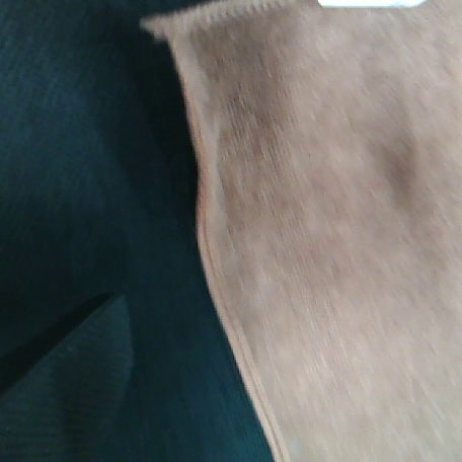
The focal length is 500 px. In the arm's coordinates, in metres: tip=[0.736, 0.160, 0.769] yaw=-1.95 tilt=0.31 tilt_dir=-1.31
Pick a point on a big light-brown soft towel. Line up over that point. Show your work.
Big light-brown soft towel: at (405, 162)
Where the gripper would land: (274, 278)
Offset right in the image ≈ 0.043 m
Offset up in the image ≈ 0.035 m
Image right, in the arm's axes = (cos(yaw), sin(yaw)) = (cos(-1.95), sin(-1.95)) = (-0.370, -0.929)
Image up, in the arm's axes = (-sin(yaw), cos(yaw)) = (0.929, -0.370)
Move = offset right × image right + offset up × image up = 0.043 × (-0.370, -0.929) + 0.035 × (0.929, -0.370) = (0.017, -0.053) m
Target = tip + move = (0.736, 0.160) + (0.017, -0.053) = (0.753, 0.107) m
Length of the move = √(0.017² + (-0.053)²) = 0.056 m
Lined up before the move (within 0.02 m)? 0.056 ≥ 0.02, so no
